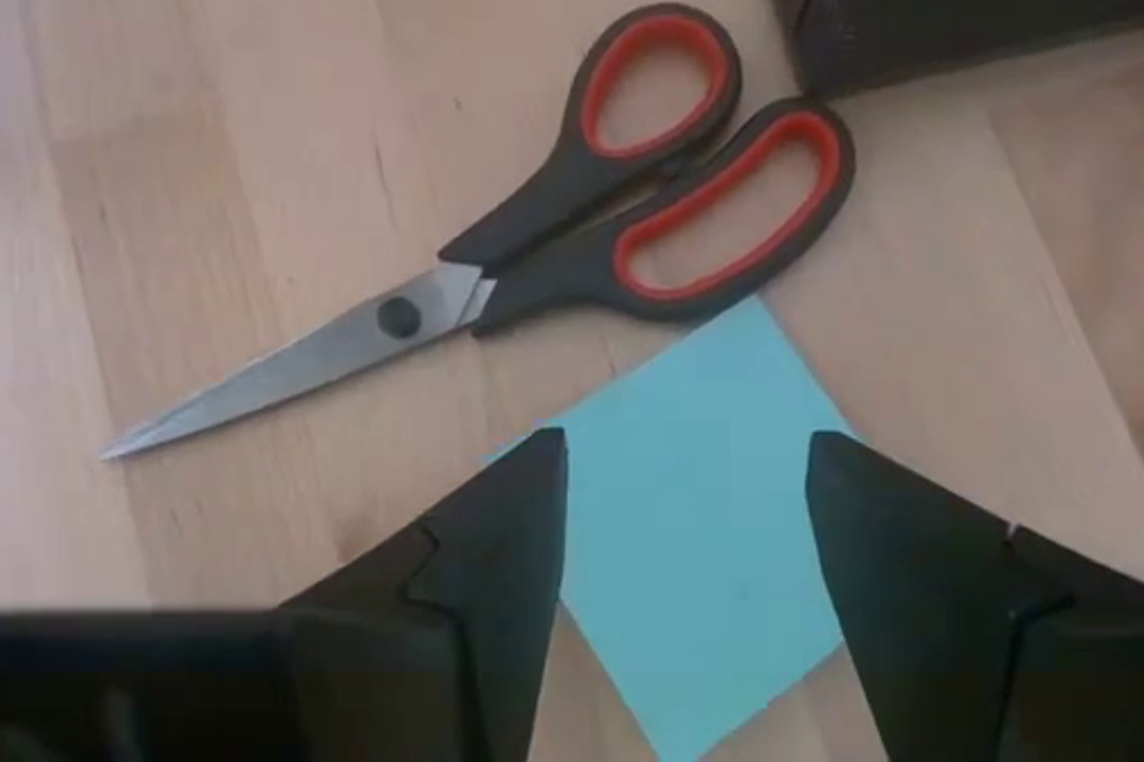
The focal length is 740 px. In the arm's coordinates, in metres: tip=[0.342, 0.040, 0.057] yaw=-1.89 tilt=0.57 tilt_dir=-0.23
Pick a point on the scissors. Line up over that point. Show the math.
Scissors: pixel (527, 263)
Spot straight below the gripper: (681, 487)
Error right in the image: about -0.037 m
Error up in the image: about 0.053 m
Image right, in the arm's axes = (cos(yaw), sin(yaw)) = (cos(-1.89), sin(-1.89)) = (-0.314, -0.949)
Image up, in the arm's axes = (-sin(yaw), cos(yaw)) = (0.949, -0.314)
Move = error right * image right + error up * image up = -0.037 * (-0.314, -0.949) + 0.053 * (0.949, -0.314) = (0.062, 0.018) m
Goal = tip + move = (0.342, 0.040) + (0.062, 0.018) = (0.404, 0.058) m
Length of the move = sqrt(0.062^2 + 0.018^2) = 0.065 m
Lined up to begin with (within 0.02 m)? 0.065 >= 0.02, so no
